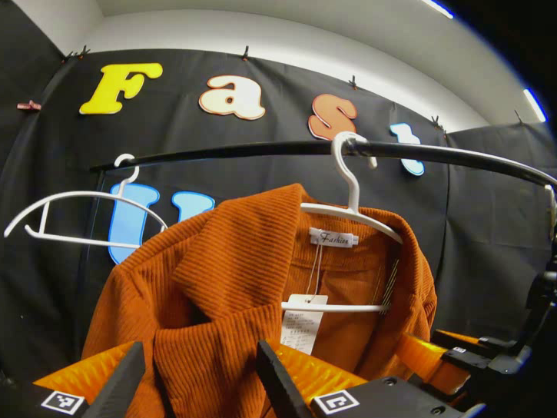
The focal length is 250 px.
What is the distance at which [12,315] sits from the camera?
1.345 ft

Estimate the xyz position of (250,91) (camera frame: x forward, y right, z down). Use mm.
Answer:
(826, -71, -497)

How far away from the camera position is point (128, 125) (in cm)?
68.4

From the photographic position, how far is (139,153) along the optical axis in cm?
67.8

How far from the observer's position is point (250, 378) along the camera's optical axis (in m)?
0.126

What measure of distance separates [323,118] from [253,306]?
871 millimetres

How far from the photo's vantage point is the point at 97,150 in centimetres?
63.9

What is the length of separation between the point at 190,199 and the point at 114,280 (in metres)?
0.580

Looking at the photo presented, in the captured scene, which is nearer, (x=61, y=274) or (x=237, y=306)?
(x=237, y=306)

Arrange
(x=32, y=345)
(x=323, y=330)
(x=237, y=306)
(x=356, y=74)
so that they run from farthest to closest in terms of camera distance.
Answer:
(x=356, y=74) → (x=32, y=345) → (x=323, y=330) → (x=237, y=306)

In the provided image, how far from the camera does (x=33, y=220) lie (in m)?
0.529

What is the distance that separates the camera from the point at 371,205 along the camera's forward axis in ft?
2.799

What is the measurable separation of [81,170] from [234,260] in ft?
2.558

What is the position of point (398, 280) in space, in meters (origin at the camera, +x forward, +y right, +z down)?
(0.238, 0.137, 0.080)

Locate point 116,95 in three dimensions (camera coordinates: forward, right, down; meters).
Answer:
(0.692, -0.559, -0.518)

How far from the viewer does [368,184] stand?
0.862 metres

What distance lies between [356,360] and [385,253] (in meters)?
0.141

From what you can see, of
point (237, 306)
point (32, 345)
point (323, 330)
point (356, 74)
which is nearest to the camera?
point (237, 306)

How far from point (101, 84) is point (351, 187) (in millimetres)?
1037

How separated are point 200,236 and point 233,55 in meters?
1.056

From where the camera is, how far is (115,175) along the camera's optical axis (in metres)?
0.638

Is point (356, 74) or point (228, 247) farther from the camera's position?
point (356, 74)

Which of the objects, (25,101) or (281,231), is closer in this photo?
(281,231)
